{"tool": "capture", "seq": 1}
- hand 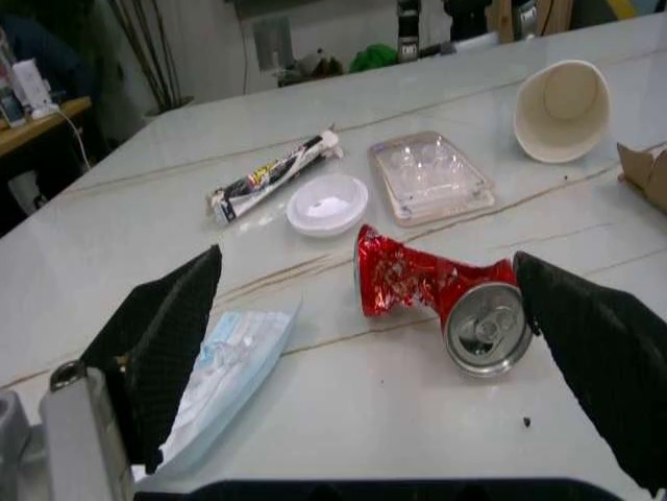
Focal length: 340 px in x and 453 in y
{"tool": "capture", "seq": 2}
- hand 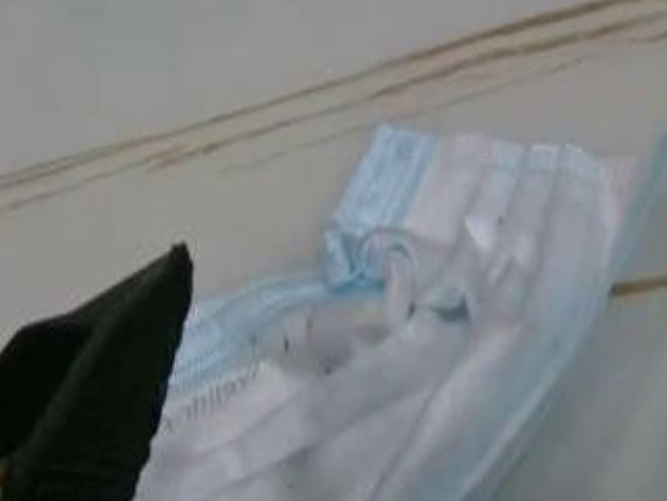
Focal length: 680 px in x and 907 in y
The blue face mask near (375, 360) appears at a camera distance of 16.2 centimeters.
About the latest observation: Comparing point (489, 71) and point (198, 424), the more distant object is point (489, 71).
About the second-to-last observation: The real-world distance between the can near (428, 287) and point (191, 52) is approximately 273.1 centimeters.
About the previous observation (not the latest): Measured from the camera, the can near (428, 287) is 24.4 centimeters away.
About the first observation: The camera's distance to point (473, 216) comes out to 34.9 centimeters.
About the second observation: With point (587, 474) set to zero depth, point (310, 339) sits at 3.6 centimeters.
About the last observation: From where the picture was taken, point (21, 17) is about 29.8 centimeters away.
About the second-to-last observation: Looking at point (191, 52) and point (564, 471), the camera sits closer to point (564, 471).
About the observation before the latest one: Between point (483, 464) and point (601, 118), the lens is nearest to point (483, 464).
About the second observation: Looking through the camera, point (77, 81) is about 26.1 centimeters away.
